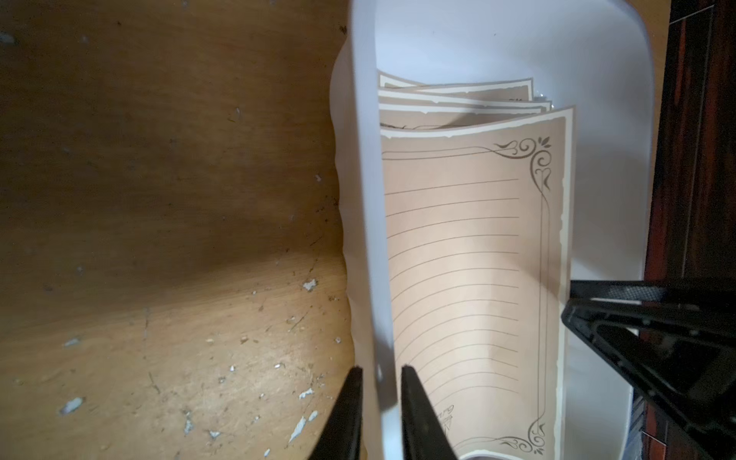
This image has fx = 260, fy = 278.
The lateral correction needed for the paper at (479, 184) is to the right.
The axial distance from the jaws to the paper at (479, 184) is 111 mm.
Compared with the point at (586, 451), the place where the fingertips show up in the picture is higher.
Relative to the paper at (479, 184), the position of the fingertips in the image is lower.
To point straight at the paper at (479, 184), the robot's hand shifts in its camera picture up.
